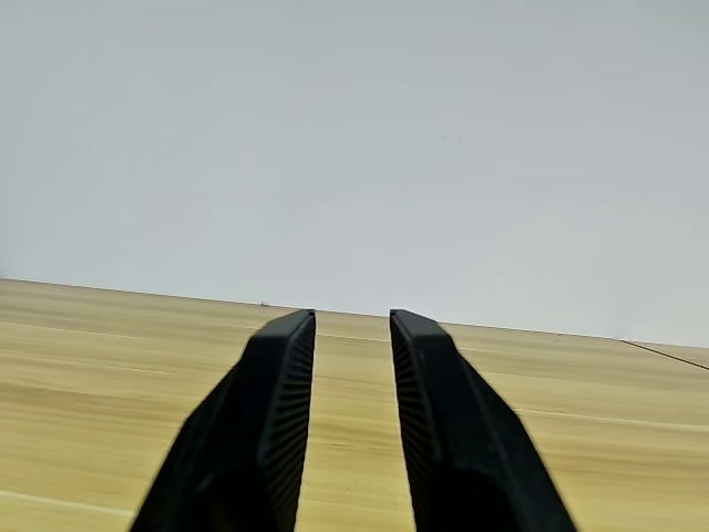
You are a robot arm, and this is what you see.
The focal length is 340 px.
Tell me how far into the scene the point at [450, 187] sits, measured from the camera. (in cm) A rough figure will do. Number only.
66
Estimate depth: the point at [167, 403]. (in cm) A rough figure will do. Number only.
31
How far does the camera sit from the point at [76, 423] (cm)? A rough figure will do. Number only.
27
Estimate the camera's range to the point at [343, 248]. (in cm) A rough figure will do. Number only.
69
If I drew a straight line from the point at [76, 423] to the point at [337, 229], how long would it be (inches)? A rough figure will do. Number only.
20
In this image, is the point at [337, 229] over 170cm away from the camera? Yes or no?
no
